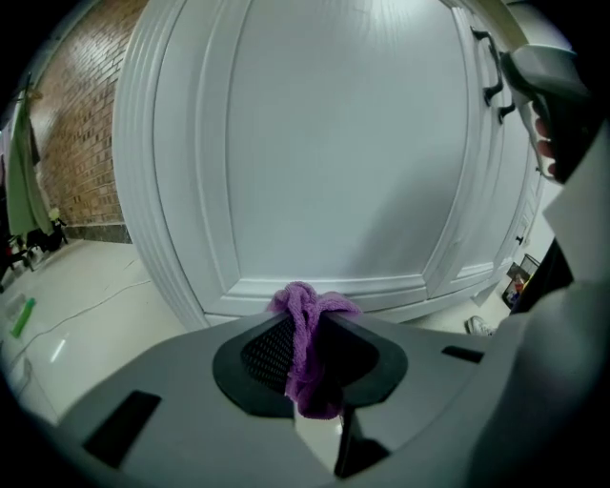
camera depth of point (350,326) (metres): 0.071
sensor-to-purple cloth located at (308,367) distance (metres): 0.088
further back: point (293,294) or point (384,327): point (293,294)
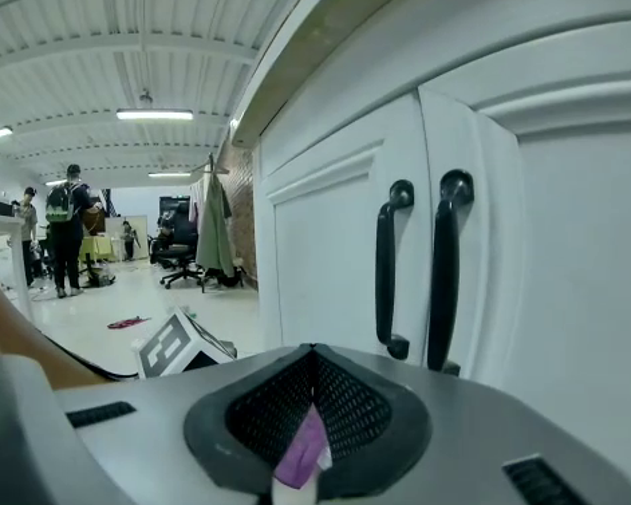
camera depth of the handles located at (445,269) (metres): 0.084
sensor-to-point (129,276) distance (metres): 2.834
further back: point (178,169) or point (465,347): point (178,169)
